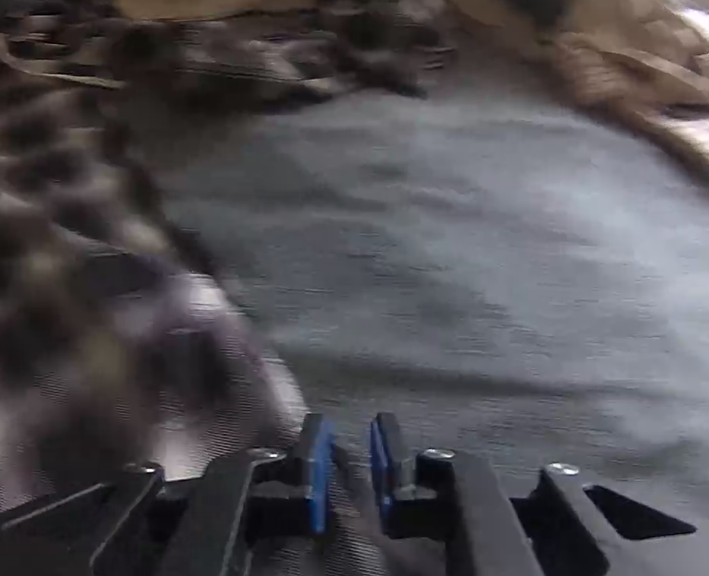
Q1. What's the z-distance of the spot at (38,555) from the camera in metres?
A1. Its depth is about 0.060 meters.

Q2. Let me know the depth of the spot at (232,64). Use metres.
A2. 0.369 meters.

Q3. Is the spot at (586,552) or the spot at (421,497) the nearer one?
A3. Going with the spot at (586,552).

